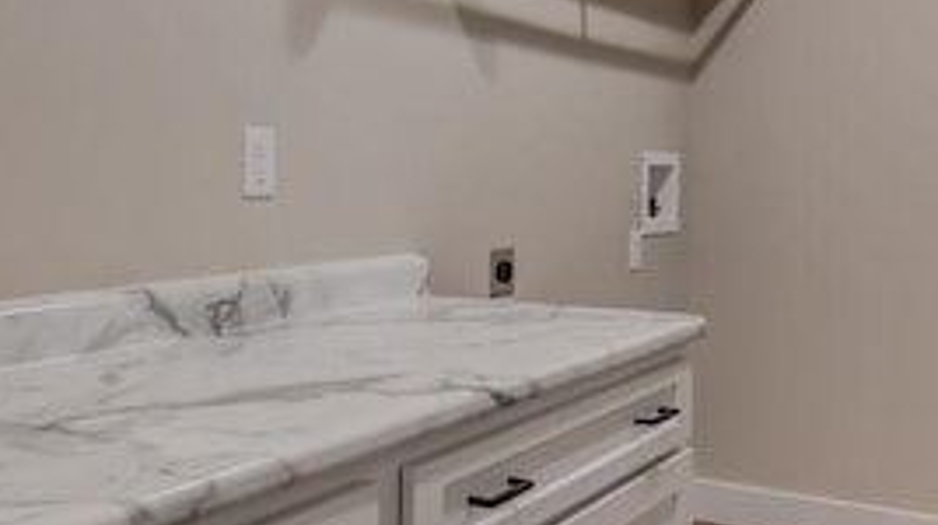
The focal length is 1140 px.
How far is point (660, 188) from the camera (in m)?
3.23
